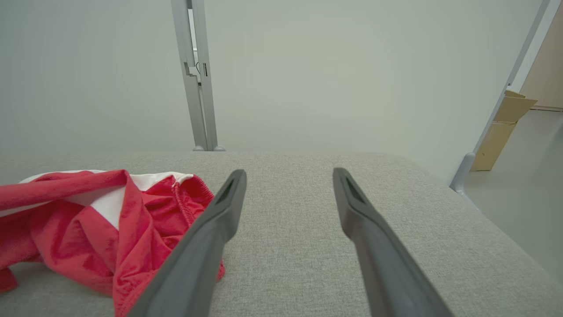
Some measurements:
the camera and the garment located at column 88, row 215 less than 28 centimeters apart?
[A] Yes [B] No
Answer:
[A] Yes
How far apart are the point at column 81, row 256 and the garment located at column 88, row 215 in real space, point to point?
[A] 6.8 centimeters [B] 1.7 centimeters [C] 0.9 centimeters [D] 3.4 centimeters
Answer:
[D] 3.4 centimeters
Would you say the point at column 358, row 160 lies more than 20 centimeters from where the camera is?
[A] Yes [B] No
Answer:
[A] Yes
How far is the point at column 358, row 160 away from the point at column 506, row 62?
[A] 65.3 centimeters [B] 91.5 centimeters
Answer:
[A] 65.3 centimeters
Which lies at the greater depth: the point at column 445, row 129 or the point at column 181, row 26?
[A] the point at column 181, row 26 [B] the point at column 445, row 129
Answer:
[B] the point at column 445, row 129
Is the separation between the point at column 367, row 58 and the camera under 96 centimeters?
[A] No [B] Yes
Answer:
[B] Yes
